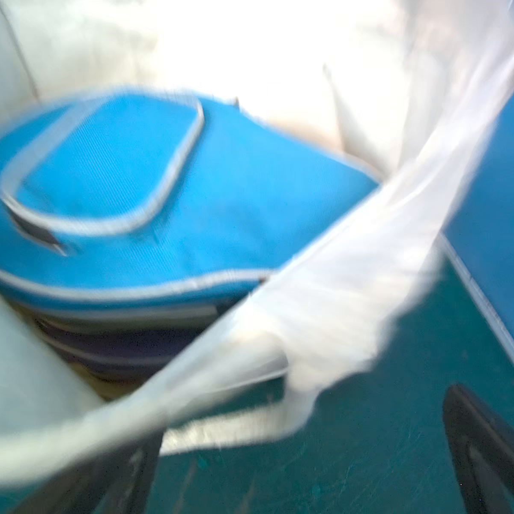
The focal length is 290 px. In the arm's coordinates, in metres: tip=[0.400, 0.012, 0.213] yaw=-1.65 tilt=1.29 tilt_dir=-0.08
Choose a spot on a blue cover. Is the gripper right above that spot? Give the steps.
Blue cover: pixel (240, 200)
Spot straight below the gripper: (292, 509)
Offset right in the image ≈ -0.038 m
Offset up in the image ≈ 0.124 m
Image right, in the arm's axes = (cos(yaw), sin(yaw)) = (cos(-1.65), sin(-1.65)) = (-0.079, -0.997)
Image up, in the arm's axes = (-sin(yaw), cos(yaw)) = (0.997, -0.079)
Move = offset right · image right + offset up · image up = -0.038 · (-0.079, -0.997) + 0.124 · (0.997, -0.079) = (0.127, 0.028) m
Goal = tip + move = (0.400, 0.012) + (0.127, 0.028) = (0.527, 0.040) m
Distance to move = √(0.127² + 0.028²) = 0.130 m
Lined up (within 0.02 m)? 0.130 ≥ 0.02, so no
